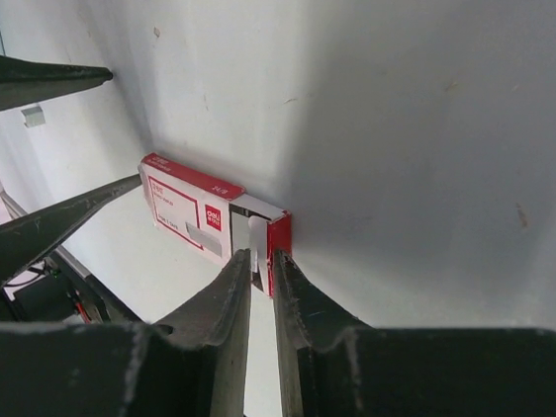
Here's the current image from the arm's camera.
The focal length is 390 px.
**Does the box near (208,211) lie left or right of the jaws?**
Left

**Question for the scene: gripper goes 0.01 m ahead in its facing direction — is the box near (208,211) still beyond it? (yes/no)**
Yes

